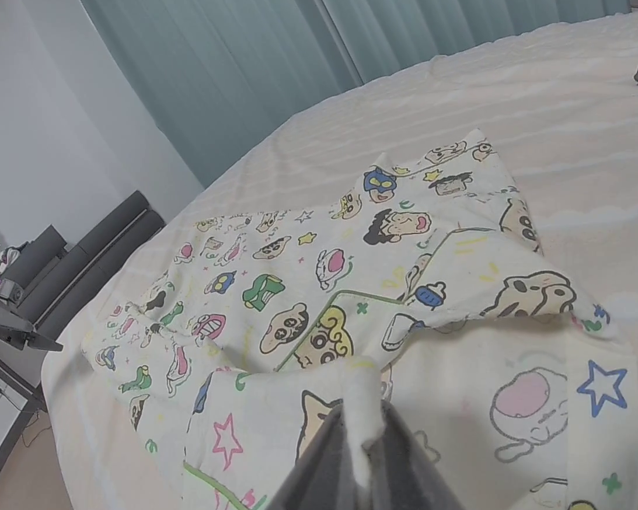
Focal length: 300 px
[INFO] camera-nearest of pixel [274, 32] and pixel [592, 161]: Pixel [592, 161].
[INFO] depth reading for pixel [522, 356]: 123 mm.
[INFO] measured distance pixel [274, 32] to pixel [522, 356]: 1785 mm.
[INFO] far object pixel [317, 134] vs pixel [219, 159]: Pixel [219, 159].
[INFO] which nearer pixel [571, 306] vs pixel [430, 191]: Pixel [571, 306].
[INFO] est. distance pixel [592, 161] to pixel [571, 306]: 181 mm.
